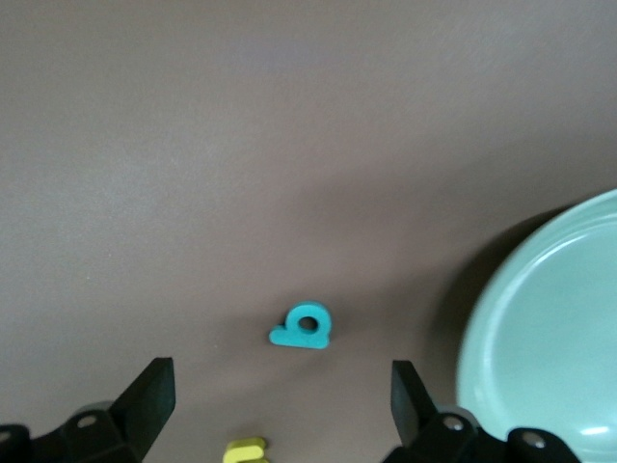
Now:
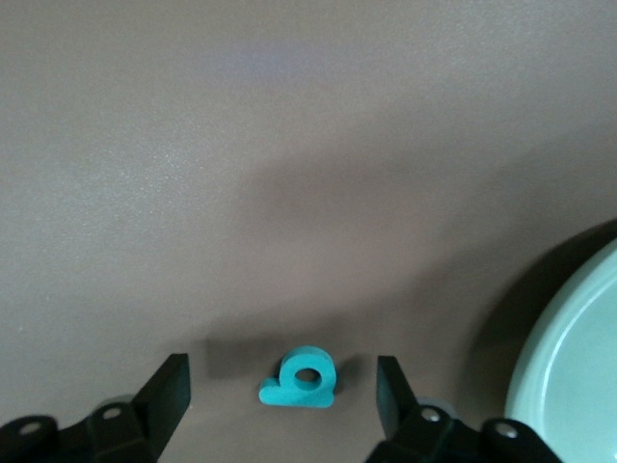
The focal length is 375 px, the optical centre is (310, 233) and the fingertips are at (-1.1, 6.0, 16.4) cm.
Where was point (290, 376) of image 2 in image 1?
[294, 322]
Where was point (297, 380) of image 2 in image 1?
[299, 326]
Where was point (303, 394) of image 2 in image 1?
[304, 337]
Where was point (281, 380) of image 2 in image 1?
[287, 325]
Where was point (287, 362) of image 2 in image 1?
[292, 311]
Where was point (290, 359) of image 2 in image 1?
[295, 309]
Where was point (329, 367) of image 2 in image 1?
[325, 316]
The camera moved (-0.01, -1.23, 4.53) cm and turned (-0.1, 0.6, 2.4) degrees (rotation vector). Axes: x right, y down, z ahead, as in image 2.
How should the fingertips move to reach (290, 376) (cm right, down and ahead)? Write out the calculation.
In image 1: (294, 322)
Lens distortion: small
With the camera's turn undone = (294, 322) rotated by (0.1, -0.6, -2.4) degrees = (294, 322)
Disparity in y = 322 − 376 = -54 px
Pixels from centre = 322 − 233 = 89 px
Depth = (focal length × move down − pixels from centre × move ahead) ÷ disparity = (375 × (-1.23) − 89 × 4.53) ÷ (-54) = (-461.25 − 403.17) ÷ (-54) = -864.42 ÷ (-54) = 16.0 cm
Right of the camera = (x − centre x) × depth ÷ focal length = (290 − 310) × 16.0 ÷ 375 = -0.9 cm
Down from the camera = (y − centre y) × depth ÷ focal length = (376 − 233) × 16.0 ÷ 375 = 6.1 cm
From the fingertips = (right, down, depth) − fingertips = (-0.9, 6.1, 16.0) − (-1.1, 6.0, 16.4) = (0.2, 0.1, -0.4) cm
Between the fingers? yes
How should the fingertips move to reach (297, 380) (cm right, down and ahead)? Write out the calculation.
In image 1: (299, 326)
Lens distortion: small
With the camera's turn undone = (299, 326) rotated by (0.1, -0.6, -2.4) degrees = (299, 326)
Disparity in y = 326 − 380 = -54 px
Pixels from centre = 326 − 233 = 93 px
Depth = (focal length × move down − pixels from centre × move ahead) ÷ disparity = (375 × (-1.23) − 93 × 4.53) ÷ (-54) = (-461.25 − 421.29) ÷ (-54) = -882.54 ÷ (-54) = 16.3 cm
Right of the camera = (x − centre x) × depth ÷ focal length = (297 − 310) × 16.3 ÷ 375 = -0.6 cm
Down from the camera = (y − centre y) × depth ÷ focal length = (380 − 233) × 16.3 ÷ 375 = 6.4 cm
From the fingertips = (right, down, depth) − fingertips = (-0.6, 6.4, 16.3) − (-1.1, 6.0, 16.4) = (0.5, 0.4, -0.1) cm
Between the fingers? yes
